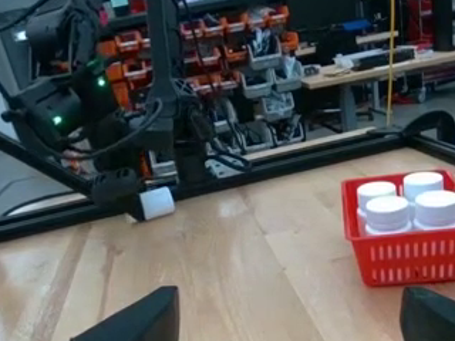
In normalised coordinates running from -1 at the left edge to +1 at the right edge, is the basket at (423, 256)'s horizontal coordinate negative or positive?
Answer: positive
To slide the basket at (423, 256) away from the centre of the photo, which side of it should I push, left or right?
Answer: left
On which side of the small white cylinder at (435, 202), right or left as the camera sees it, should a brace go so it doesn't tip when the gripper pushes it sideways?
Answer: right
In an image editor, if I drag the gripper horizontally until it overlaps the small white cylinder at (435, 202), which direction, right or left, do I drag?
Answer: right
